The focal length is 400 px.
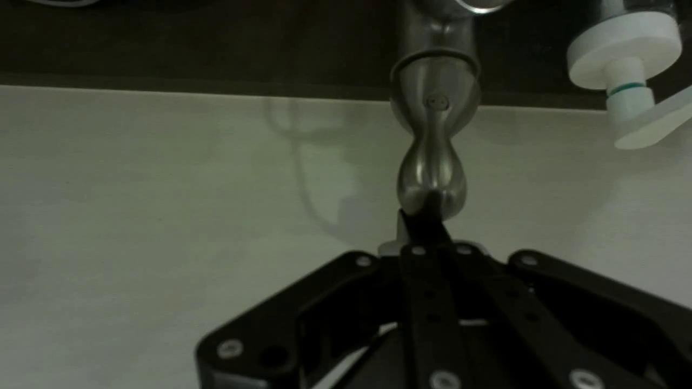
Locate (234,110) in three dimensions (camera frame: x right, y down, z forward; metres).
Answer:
(-0.098, -0.074, 0.342)

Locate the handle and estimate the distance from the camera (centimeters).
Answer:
(432, 168), 15.9 centimeters

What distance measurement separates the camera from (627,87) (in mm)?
236

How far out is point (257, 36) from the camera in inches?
13.01

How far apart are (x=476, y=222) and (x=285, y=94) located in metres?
0.194

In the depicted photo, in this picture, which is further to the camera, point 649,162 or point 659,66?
point 649,162

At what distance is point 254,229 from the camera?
33.8cm

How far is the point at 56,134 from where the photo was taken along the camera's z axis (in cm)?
34.5

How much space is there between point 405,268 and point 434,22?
14.7 centimetres

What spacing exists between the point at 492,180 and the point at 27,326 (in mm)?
414

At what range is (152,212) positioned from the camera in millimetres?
341

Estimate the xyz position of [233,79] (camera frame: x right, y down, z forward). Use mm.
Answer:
(-96, -98, 331)

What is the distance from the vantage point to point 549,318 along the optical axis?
89 mm

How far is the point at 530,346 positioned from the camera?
78 mm

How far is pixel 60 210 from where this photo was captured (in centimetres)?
34.3

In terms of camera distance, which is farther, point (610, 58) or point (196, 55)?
point (196, 55)

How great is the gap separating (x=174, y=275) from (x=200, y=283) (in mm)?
24

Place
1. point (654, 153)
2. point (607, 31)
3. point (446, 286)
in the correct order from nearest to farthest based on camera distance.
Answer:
point (446, 286) → point (607, 31) → point (654, 153)
